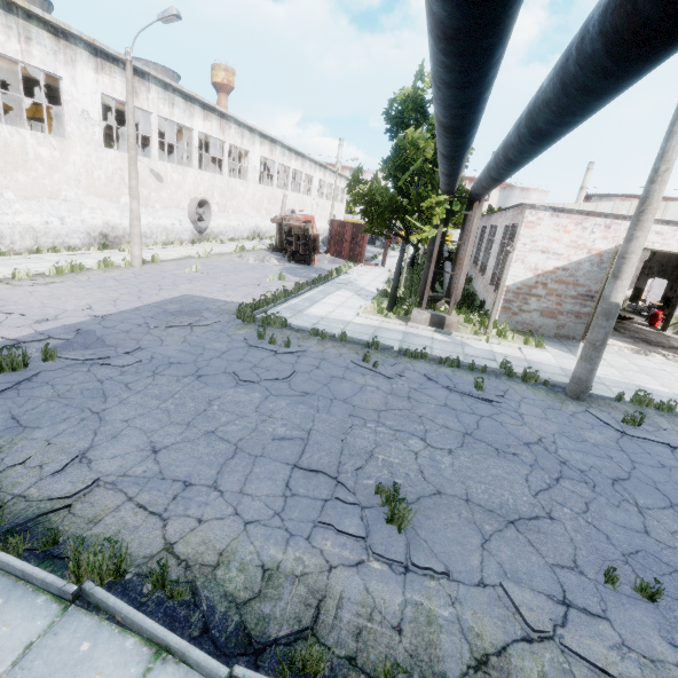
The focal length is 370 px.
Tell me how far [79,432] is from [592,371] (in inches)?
430

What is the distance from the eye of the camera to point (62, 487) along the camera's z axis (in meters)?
4.55

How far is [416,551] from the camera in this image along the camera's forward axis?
4.43 m

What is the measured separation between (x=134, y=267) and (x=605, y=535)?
63.3 feet

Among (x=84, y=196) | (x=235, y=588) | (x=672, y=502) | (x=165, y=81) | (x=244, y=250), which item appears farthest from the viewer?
(x=244, y=250)

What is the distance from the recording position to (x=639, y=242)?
8.25 metres

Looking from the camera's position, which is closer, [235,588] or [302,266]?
[235,588]

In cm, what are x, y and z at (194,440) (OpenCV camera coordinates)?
(-233, 162, 585)

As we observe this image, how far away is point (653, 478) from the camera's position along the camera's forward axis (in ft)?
22.0

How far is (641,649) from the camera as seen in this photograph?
3775 millimetres

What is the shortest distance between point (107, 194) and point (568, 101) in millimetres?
23454

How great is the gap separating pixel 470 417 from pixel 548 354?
263 inches

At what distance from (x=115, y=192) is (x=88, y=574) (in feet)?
74.1

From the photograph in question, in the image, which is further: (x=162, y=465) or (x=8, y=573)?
(x=162, y=465)

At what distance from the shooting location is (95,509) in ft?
14.3

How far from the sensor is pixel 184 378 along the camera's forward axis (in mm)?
7737

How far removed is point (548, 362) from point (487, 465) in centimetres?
738

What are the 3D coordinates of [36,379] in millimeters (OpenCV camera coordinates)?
(-5787, 771, 6875)

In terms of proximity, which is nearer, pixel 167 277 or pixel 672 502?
pixel 672 502

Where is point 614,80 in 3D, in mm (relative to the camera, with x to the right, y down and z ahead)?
(1871, -1758, 2518)

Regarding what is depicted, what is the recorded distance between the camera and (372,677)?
3.20 metres

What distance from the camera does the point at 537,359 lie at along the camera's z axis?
40.4 feet

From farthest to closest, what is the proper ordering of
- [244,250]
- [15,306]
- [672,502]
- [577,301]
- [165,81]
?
1. [244,250]
2. [165,81]
3. [577,301]
4. [15,306]
5. [672,502]
